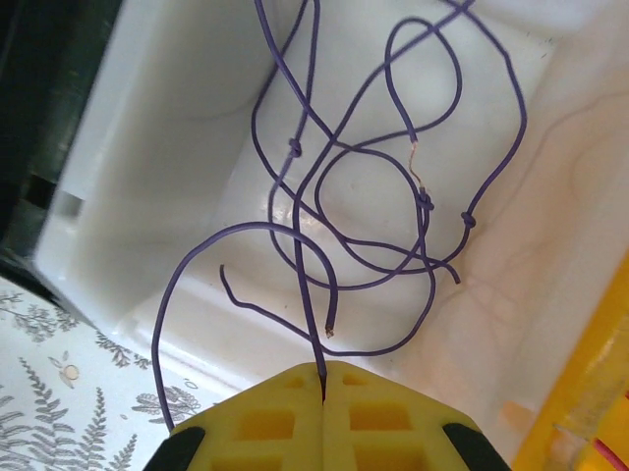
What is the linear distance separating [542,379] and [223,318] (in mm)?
126

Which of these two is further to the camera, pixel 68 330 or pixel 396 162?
pixel 68 330

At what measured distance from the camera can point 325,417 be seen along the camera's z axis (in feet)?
0.216

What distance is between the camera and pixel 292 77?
156mm

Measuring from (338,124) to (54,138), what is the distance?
0.100 metres

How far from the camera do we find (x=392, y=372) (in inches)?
6.31

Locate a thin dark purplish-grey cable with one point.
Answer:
[296, 147]

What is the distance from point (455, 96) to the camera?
14.8 centimetres

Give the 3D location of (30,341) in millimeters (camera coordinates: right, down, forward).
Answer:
(-141, 53, 186)

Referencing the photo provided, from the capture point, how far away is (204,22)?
10.0 cm

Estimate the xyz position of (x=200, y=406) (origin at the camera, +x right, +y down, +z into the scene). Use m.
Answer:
(-0.054, 0.079, 0.176)

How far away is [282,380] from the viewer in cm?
8.1

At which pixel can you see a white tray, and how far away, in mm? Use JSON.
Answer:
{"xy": [178, 129], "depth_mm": 110}

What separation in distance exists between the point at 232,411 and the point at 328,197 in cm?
10.4

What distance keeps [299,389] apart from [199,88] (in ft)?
0.287

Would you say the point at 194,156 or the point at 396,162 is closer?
the point at 194,156

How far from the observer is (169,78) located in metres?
0.096

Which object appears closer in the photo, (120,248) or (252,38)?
(120,248)

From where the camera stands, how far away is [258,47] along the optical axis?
0.140m
